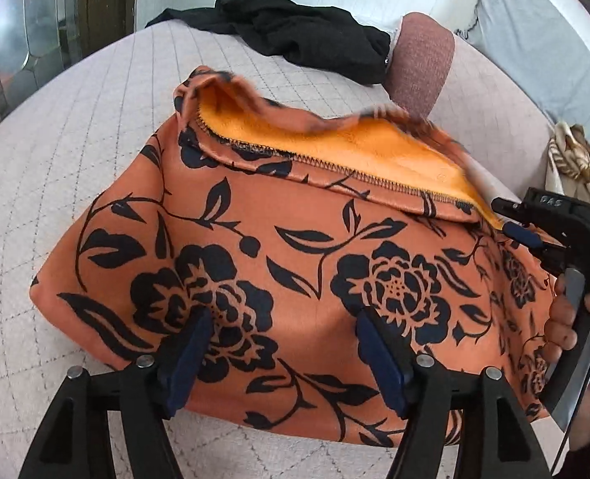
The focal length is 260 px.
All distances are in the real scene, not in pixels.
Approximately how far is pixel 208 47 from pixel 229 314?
0.357 metres

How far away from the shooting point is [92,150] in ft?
0.440

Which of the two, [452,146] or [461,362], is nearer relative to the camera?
[461,362]

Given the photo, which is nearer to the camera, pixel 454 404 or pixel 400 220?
pixel 454 404

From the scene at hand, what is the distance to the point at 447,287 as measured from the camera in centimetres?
15.1

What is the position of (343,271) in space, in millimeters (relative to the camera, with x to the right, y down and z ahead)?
(27, 18, 140)

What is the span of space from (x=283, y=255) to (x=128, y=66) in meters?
0.304

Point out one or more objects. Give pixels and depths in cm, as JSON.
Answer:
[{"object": "orange floral garment", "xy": [284, 257], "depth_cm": 13.6}, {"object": "bolster", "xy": [422, 65], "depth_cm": 35.6}, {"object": "zigzag-stitched hem", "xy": [326, 161], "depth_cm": 16.8}, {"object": "black garment", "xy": [305, 36], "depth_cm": 29.8}, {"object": "quilted bed", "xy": [75, 132], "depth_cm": 13.8}]

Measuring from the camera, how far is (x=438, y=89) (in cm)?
37.1

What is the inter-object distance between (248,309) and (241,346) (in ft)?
0.060

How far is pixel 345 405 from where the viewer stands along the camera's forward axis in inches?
4.07

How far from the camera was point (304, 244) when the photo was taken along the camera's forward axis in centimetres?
14.3

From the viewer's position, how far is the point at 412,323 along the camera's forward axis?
5.33 inches

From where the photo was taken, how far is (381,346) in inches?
3.49

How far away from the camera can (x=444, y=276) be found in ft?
0.510

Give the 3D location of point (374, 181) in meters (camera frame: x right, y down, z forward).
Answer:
(0.056, -0.040, 0.170)

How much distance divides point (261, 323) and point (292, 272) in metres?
0.032

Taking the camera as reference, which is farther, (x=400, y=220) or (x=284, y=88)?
(x=284, y=88)
